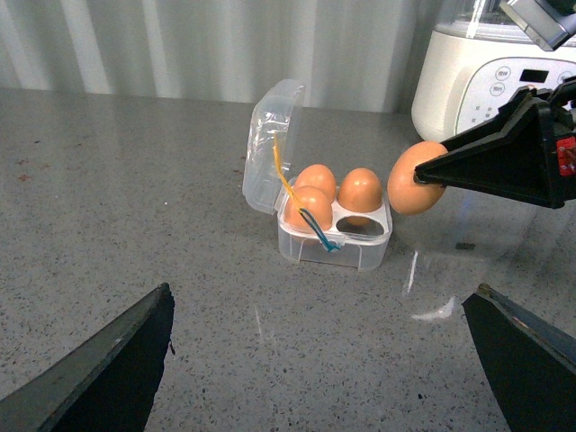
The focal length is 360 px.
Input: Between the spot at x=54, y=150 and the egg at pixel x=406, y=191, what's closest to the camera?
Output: That would be the egg at pixel x=406, y=191.
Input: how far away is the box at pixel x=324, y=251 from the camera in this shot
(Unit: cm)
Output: Looks like 30.2 centimeters.
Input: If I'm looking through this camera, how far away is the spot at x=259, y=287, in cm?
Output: Around 28.6 centimeters.
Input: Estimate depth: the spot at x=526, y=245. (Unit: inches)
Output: I'd say 14.0 inches.
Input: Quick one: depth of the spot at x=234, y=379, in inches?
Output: It's about 8.6 inches away.
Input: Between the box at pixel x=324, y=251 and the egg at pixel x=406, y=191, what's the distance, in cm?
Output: 8.2 centimeters
